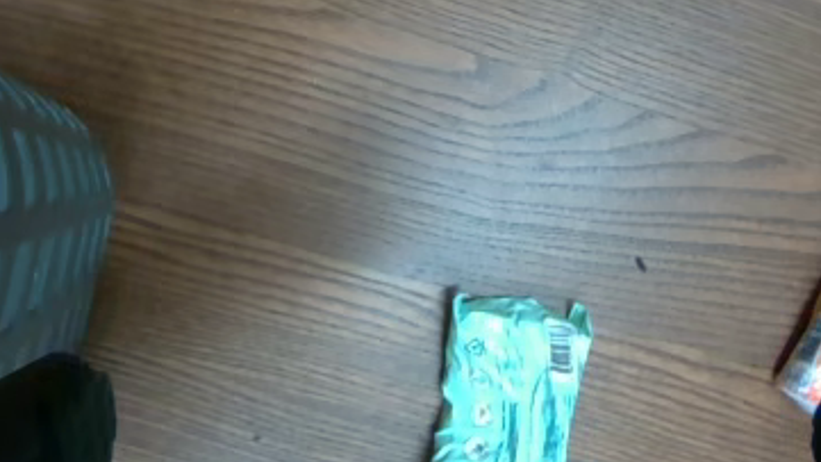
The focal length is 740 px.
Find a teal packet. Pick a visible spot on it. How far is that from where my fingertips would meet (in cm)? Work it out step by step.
Where the fingertips would meet: pixel (449, 400), depth ≈ 9.5 cm
Teal packet: pixel (515, 344), depth ≈ 37.1 cm
Forward = object depth − fingertip depth = 37.1 − 9.5 = 27.6 cm
Right of the fingertips ≈ 3.0 cm
Down from the fingertips ≈ 7.0 cm
Total distance = √(forward² + right² + down²) = √(27.6² + 3.0² + 7.0²) = 28.6 cm
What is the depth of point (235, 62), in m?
0.38
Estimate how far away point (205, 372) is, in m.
0.37
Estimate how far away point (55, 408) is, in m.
0.09
